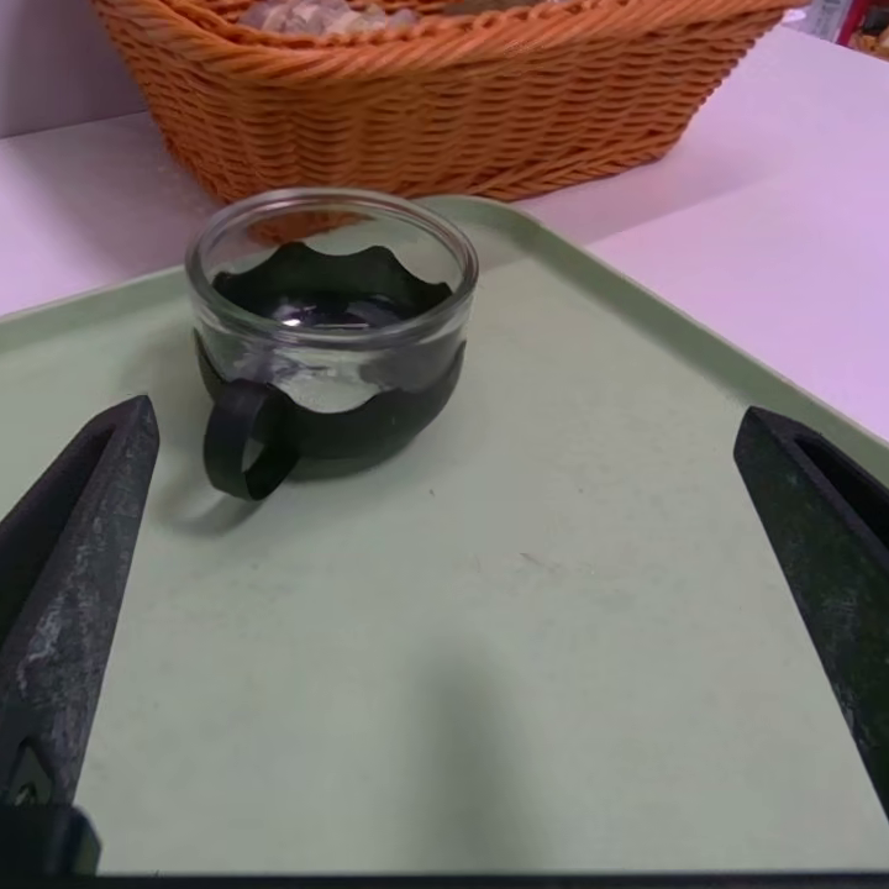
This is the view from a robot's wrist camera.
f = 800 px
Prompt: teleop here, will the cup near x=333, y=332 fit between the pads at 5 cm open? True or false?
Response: False

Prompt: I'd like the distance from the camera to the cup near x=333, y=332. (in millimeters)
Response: It's roughly 189 mm from the lens.

